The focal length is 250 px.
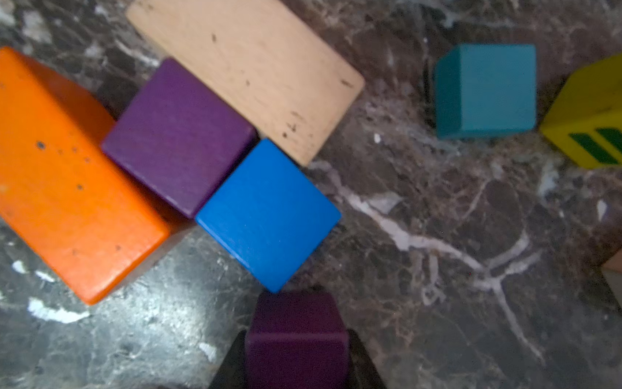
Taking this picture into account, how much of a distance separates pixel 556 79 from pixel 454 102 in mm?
58

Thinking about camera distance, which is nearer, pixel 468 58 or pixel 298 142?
pixel 298 142

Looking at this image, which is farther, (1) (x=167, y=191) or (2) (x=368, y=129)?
(2) (x=368, y=129)

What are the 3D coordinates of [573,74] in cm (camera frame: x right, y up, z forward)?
(11.1, 4.8, 11.6)

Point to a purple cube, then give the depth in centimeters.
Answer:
(178, 138), 6.4 centimeters

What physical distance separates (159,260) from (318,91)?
81 mm

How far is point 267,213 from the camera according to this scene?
0.221 feet

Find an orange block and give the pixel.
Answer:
(39,169)

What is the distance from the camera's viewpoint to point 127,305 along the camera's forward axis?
87 millimetres

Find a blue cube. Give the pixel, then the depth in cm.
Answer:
[267, 214], 6.7 cm

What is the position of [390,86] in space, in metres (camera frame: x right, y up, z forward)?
(0.032, 0.040, 0.105)

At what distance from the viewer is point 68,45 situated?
8.4 centimetres

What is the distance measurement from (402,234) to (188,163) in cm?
8.6

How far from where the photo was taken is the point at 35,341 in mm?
82

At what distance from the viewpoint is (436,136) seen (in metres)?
0.108

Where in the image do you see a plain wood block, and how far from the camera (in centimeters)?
[245,62], 6.7 centimeters

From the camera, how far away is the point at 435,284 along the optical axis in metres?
0.109

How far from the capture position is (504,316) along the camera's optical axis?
0.115 m

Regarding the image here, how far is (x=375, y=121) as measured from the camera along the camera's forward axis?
104 mm

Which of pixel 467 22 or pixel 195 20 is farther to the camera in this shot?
pixel 467 22

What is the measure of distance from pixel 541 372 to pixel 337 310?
0.111m
